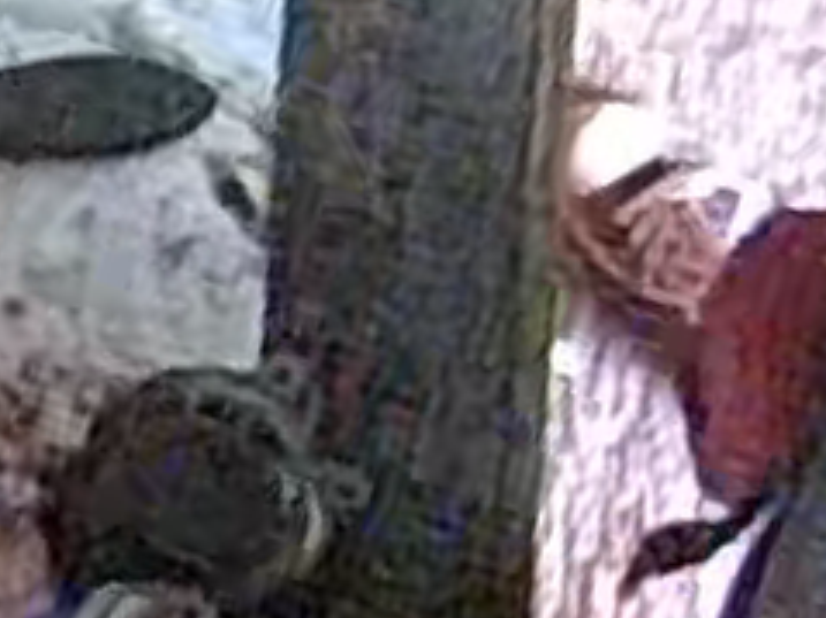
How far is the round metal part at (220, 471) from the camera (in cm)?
84.0
